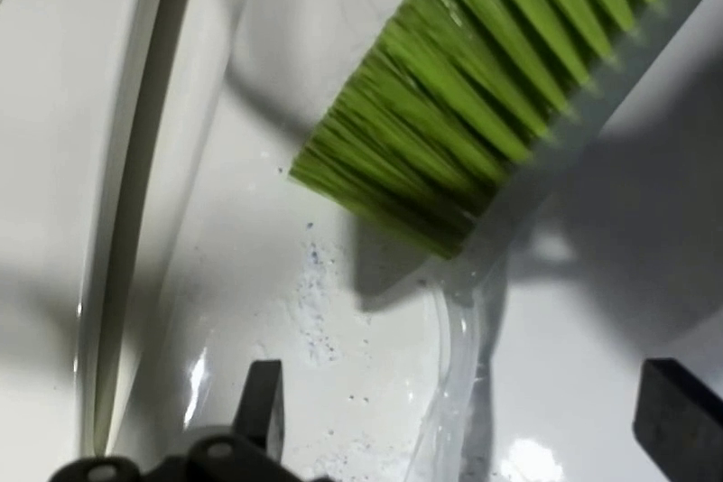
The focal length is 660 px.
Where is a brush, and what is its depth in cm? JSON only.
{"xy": [502, 41], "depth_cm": 16.3}
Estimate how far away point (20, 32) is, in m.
0.216
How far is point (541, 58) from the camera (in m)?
0.166
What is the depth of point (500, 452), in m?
0.235
